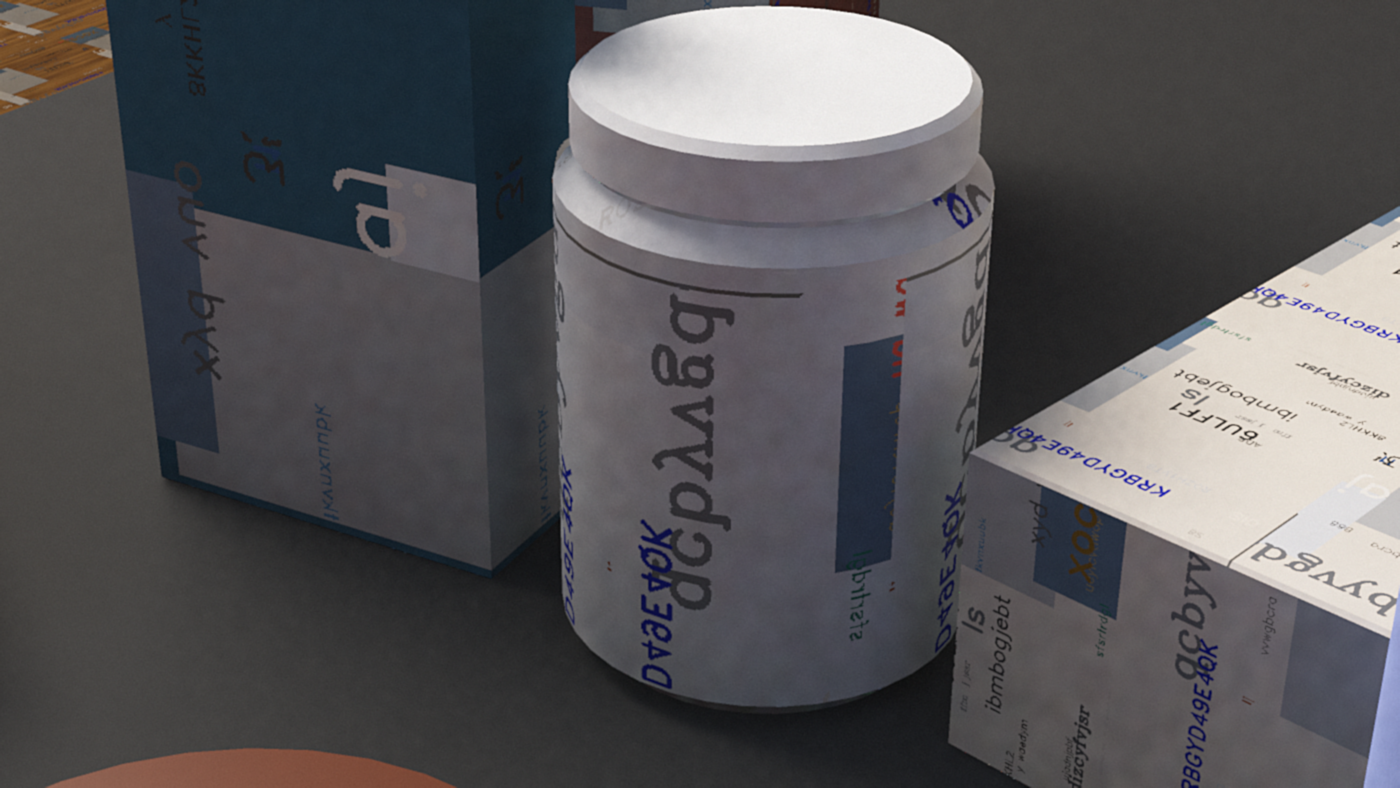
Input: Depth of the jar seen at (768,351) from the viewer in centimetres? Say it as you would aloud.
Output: forty centimetres
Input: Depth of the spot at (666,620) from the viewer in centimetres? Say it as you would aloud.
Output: forty-three centimetres
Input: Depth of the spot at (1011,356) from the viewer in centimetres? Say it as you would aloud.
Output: fifty-seven centimetres
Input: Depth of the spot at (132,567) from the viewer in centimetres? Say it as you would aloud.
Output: forty-nine centimetres
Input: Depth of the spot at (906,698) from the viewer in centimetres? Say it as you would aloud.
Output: forty-five centimetres
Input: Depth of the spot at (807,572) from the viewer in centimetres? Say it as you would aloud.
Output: forty-two centimetres
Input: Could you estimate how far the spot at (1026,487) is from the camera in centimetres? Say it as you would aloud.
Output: forty centimetres
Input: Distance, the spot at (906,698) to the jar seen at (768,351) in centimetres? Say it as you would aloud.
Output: nine centimetres
